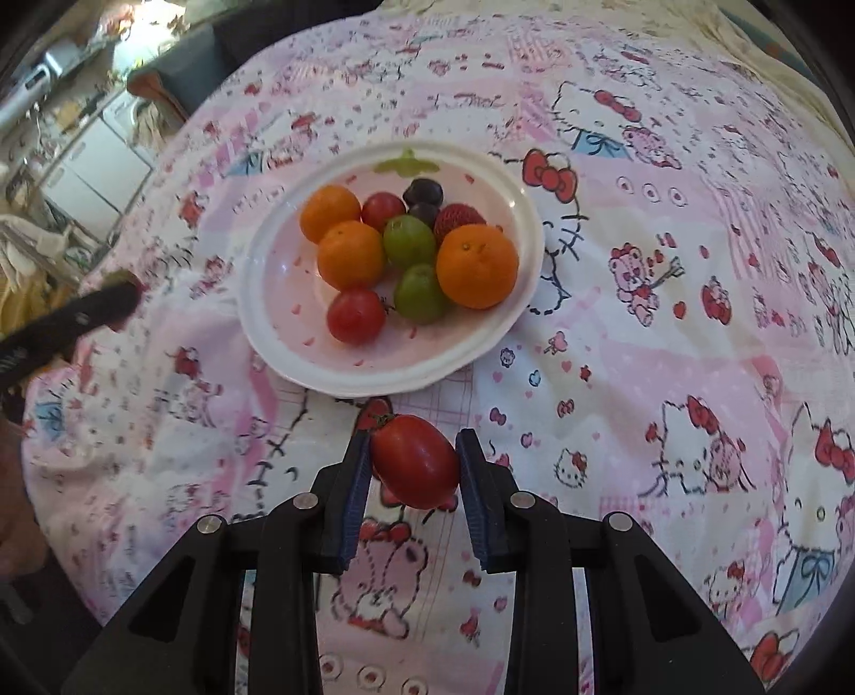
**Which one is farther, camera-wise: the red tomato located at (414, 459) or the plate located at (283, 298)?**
The plate.

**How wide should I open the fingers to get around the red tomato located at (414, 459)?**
~1.1 in.

